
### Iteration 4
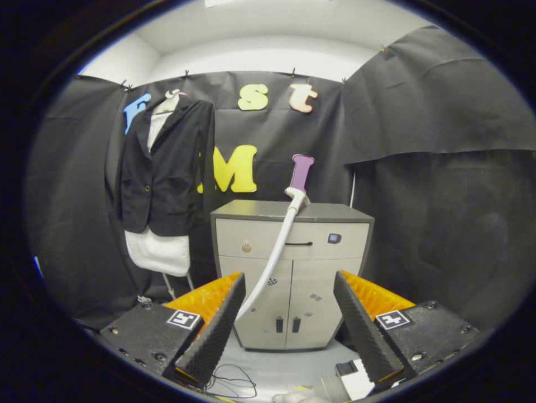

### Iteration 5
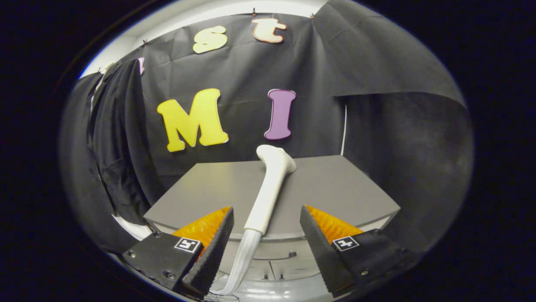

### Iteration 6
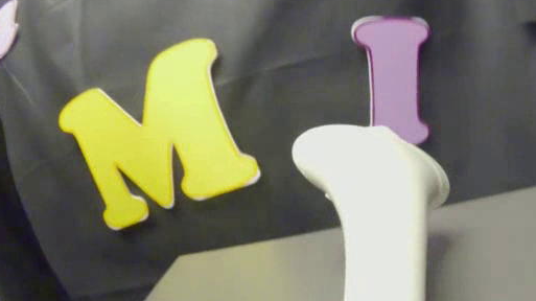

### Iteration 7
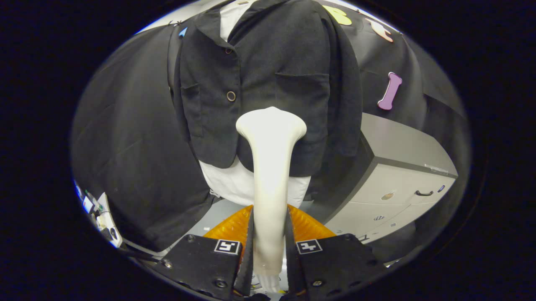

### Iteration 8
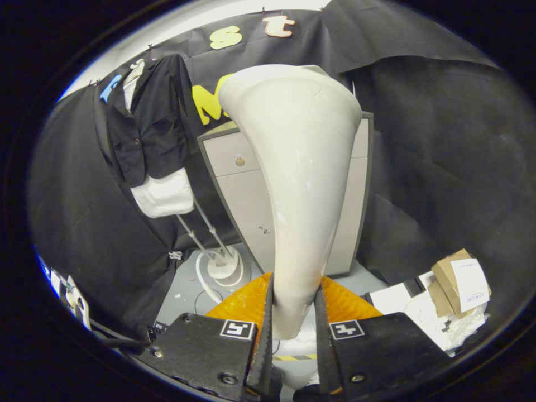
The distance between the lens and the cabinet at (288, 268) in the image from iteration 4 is 0.563 m.
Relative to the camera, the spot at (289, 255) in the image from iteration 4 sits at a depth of 0.553 m.
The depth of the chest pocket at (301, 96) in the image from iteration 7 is 0.204 m.
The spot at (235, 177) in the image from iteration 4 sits 1.053 m from the camera.
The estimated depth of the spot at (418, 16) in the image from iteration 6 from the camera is 0.490 m.
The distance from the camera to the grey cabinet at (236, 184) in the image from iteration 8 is 0.293 m.
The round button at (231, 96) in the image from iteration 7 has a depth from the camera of 0.226 m.
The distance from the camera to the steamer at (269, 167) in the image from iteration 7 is 0.128 m.
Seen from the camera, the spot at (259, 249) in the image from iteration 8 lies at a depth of 0.372 m.
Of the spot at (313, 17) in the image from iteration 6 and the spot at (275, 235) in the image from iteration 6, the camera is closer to the spot at (313, 17) in the image from iteration 6.
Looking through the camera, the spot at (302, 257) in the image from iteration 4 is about 0.552 m away.
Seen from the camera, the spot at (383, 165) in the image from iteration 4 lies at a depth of 0.708 m.
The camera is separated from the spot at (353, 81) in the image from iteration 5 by 0.405 m.
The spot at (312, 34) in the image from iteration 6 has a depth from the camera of 0.536 m.
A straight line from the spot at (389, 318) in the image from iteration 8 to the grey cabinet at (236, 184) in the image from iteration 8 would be 0.281 m long.
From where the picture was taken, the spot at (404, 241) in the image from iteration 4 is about 0.552 m away.
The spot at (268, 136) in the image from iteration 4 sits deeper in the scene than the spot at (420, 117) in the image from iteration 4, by 0.632 m.
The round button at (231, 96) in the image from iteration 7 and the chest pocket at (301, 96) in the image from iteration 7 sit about 0.129 m from each other.
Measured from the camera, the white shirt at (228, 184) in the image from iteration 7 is 0.390 m away.
